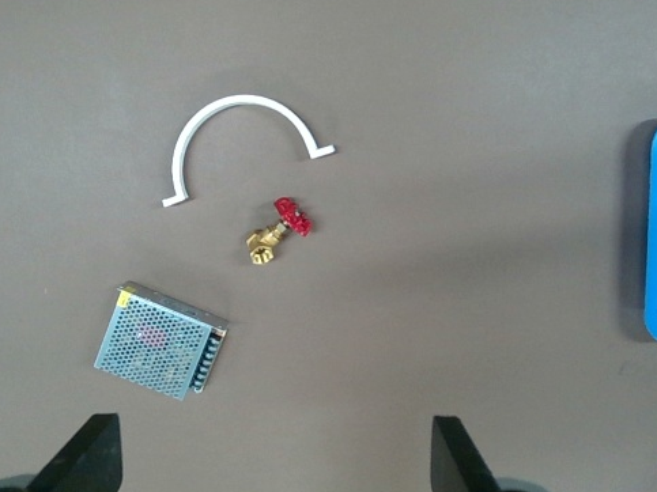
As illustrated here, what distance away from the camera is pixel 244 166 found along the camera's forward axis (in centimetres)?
59.9

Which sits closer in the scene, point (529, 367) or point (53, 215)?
point (53, 215)

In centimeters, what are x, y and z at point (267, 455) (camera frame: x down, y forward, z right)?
(26.4, 65.7, -7.7)

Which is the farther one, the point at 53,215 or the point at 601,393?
the point at 601,393

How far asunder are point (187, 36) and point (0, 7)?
0.206 metres

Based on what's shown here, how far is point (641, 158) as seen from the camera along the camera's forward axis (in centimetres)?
61.8

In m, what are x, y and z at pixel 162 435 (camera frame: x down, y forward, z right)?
(0.236, 0.647, -0.207)

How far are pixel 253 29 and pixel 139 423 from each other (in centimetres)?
48.8

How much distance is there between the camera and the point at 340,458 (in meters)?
0.662

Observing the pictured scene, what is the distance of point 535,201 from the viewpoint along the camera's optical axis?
620 millimetres

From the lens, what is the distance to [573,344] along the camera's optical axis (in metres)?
0.651

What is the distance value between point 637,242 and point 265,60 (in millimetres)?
482

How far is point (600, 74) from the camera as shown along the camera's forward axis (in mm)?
601

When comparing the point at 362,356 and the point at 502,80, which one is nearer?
the point at 502,80

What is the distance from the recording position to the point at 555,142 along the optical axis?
61.1 centimetres

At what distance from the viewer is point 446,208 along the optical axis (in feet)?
2.025

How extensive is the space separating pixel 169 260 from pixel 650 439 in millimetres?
639

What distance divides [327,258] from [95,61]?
0.341 meters

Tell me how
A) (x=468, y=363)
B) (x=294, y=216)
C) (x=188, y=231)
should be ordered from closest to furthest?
(x=294, y=216) → (x=188, y=231) → (x=468, y=363)

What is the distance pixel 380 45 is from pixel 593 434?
0.543 meters

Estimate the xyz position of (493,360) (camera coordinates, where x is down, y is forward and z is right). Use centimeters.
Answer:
(14.0, 65.0, 20.0)

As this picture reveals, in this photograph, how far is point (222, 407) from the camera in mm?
644

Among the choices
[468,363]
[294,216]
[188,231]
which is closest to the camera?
[294,216]
